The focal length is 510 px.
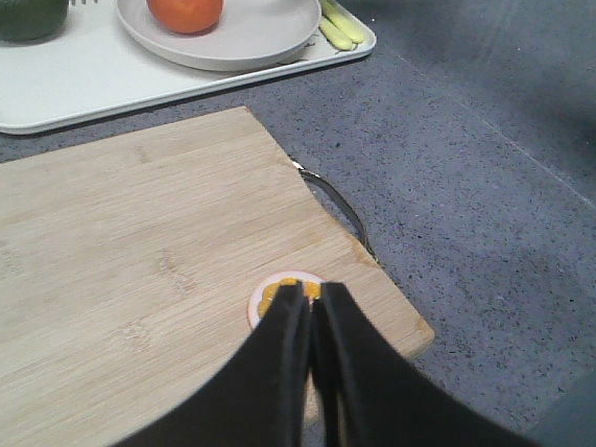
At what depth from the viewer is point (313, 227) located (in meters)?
0.347

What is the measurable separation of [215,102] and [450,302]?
259 mm

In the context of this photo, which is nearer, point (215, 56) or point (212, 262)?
point (212, 262)

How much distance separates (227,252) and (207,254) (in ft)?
0.040

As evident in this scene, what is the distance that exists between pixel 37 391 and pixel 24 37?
1.066 feet

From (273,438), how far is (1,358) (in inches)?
9.86

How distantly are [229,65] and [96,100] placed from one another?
0.379 feet

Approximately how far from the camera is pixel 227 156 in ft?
1.252

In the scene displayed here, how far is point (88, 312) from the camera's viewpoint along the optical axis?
286mm

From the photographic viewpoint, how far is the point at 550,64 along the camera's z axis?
0.583 metres

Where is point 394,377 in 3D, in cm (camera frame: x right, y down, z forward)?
(1.5, 2.4, 8.0)

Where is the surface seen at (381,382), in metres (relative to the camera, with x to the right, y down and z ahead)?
(0.013, 0.024, 0.078)

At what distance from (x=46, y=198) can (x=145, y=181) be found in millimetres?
61

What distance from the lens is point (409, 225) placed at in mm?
384

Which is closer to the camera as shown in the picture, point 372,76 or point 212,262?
point 212,262

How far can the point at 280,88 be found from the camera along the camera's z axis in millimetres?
476

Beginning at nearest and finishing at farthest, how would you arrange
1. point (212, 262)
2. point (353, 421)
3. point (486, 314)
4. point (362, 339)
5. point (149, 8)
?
point (353, 421) → point (362, 339) → point (212, 262) → point (486, 314) → point (149, 8)

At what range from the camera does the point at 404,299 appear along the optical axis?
0.318 m

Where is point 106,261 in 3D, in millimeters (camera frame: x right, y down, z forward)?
(-113, 22, 309)

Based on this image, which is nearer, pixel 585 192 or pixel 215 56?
pixel 585 192

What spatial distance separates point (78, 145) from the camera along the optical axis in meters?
0.391

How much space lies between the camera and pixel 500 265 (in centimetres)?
37.0

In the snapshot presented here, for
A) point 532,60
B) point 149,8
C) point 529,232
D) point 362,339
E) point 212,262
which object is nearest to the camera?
point 362,339
